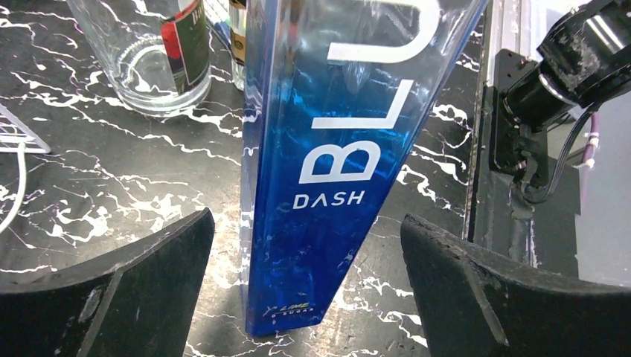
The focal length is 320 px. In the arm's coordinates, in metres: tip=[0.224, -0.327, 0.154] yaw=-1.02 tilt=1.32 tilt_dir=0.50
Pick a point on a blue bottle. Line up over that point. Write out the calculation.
Blue bottle: at (351, 59)
Going straight down, the gripper lands at: (304, 219)
Error right in the image ≈ -0.003 m
Error up in the image ≈ 0.020 m
Image right, in the arm's axes = (cos(yaw), sin(yaw)) = (cos(-1.02), sin(-1.02)) = (0.523, -0.852)
Image up, in the arm's axes = (-sin(yaw), cos(yaw)) = (0.852, 0.523)
Move = error right * image right + error up * image up = -0.003 * (0.523, -0.852) + 0.020 * (0.852, 0.523) = (0.015, 0.013) m
Goal = tip + move = (0.224, -0.327) + (0.015, 0.013) = (0.239, -0.314) m
Distance to move = sqrt(0.015^2 + 0.013^2) = 0.01985 m
Already lined up (within 0.02 m)? 0.01985 < 0.02, so yes
